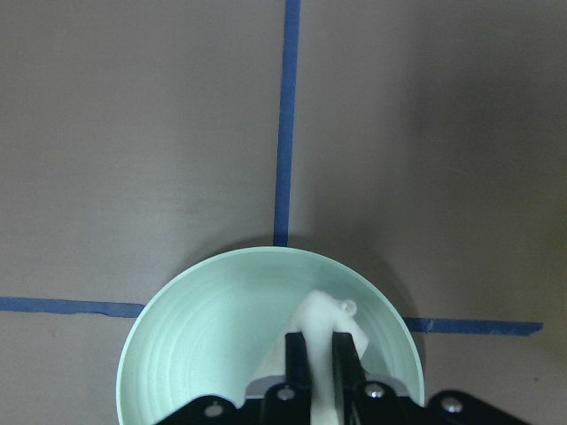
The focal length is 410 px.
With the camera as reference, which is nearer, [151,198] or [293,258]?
[293,258]

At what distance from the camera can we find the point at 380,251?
28.1 centimetres

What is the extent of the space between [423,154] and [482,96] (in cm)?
5.4

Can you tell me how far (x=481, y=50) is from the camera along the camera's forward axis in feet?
0.887

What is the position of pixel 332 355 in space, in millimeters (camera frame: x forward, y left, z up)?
(151, -17, -52)

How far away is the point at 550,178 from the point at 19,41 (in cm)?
36.8

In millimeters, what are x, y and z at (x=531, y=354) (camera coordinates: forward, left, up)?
(285, -171, -98)

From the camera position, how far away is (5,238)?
0.927ft

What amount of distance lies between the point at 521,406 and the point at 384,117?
0.737 ft

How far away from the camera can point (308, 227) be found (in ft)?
0.918

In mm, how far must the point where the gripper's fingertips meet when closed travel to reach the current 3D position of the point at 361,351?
20

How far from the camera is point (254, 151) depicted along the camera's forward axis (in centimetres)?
27.7

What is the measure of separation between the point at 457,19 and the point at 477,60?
1.18 inches

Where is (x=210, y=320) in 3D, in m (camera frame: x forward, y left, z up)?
(0.278, 0.051, -0.072)

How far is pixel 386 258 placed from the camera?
0.281 metres

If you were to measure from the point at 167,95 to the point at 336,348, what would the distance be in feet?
0.675

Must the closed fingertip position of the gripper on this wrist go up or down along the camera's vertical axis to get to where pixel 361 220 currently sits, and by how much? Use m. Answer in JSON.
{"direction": "up", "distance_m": 0.053}

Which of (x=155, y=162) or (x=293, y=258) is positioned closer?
(x=293, y=258)

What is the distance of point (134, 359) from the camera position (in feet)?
0.870

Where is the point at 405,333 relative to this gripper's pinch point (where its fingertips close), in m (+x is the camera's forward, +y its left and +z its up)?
(0.094, -0.062, -0.017)

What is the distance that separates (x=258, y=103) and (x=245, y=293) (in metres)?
0.128

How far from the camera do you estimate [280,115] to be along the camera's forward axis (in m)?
0.275

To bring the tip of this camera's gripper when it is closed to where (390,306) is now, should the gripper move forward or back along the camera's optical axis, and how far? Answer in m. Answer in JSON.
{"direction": "forward", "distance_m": 0.093}

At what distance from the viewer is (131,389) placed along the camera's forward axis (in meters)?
0.266
